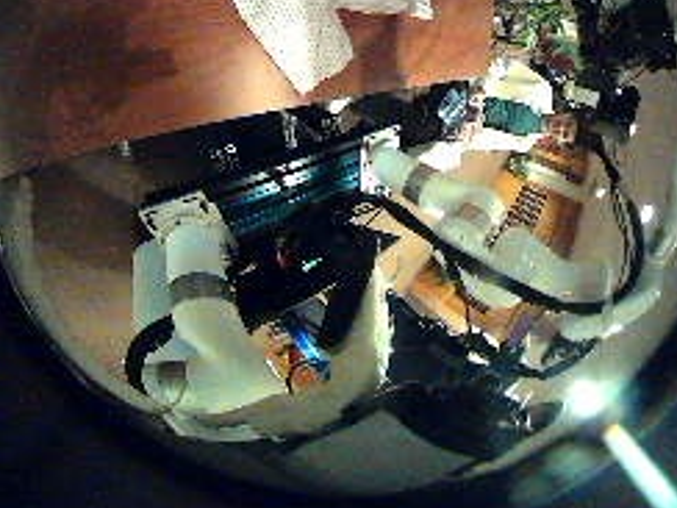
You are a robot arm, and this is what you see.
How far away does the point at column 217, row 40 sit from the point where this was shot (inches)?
Close to 5.1 in.

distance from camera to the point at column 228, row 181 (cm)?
It's 33.8 cm away.

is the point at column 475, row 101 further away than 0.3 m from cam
yep

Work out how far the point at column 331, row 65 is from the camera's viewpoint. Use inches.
About 7.9 in from the camera.

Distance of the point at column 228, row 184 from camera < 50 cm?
yep

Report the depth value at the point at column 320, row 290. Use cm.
The camera is 42.3 cm from the point at column 320, row 290.

